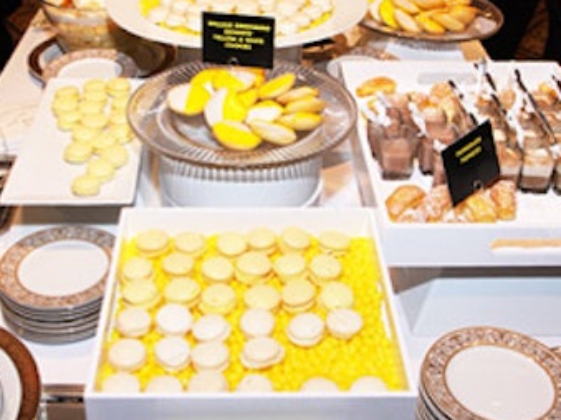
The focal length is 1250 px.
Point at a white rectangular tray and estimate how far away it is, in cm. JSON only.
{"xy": [247, 404], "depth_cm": 140.8}
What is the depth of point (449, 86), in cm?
199.8
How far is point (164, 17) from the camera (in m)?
2.005
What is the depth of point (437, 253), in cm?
164.5
